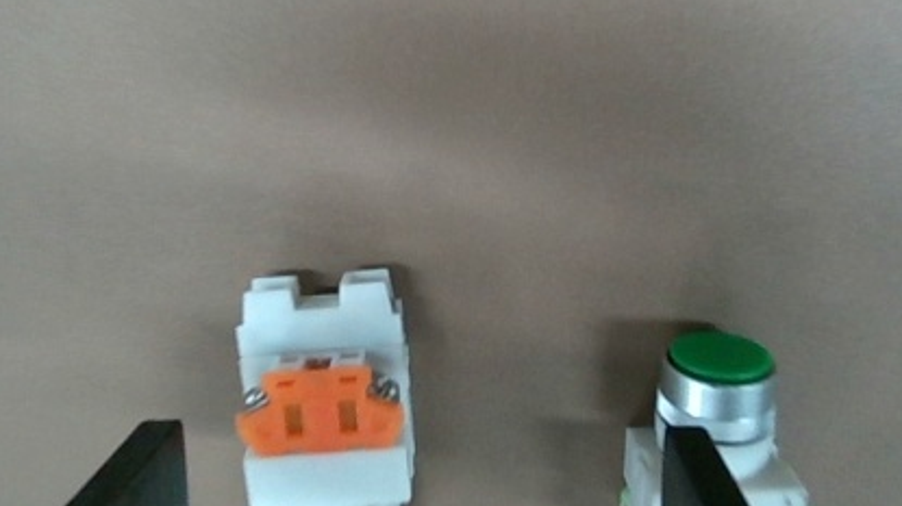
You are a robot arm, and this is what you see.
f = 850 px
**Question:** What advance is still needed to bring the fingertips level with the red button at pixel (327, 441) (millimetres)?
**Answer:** About 24 mm along the axis.

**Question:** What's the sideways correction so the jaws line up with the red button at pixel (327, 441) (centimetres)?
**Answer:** 2.3 cm to the left, approximately.

